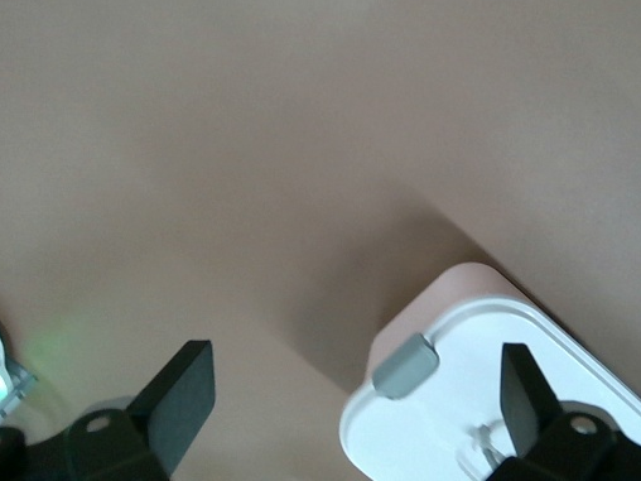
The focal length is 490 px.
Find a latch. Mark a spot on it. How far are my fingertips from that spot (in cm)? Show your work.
Where the fingertips would meet: pixel (356, 368), depth ≈ 16.4 cm
Latch: pixel (403, 365), depth ≈ 43.2 cm
Forward = object depth − fingertip depth = 43.2 − 16.4 = 26.8 cm
Right of the fingertips ≈ 2.4 cm
Down from the fingertips ≈ 9.9 cm
Total distance = √(forward² + right² + down²) = √(26.8² + 2.4² + 9.9²) = 28.7 cm
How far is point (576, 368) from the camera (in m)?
0.439
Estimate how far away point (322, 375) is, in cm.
62.3
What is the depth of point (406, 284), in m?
0.587
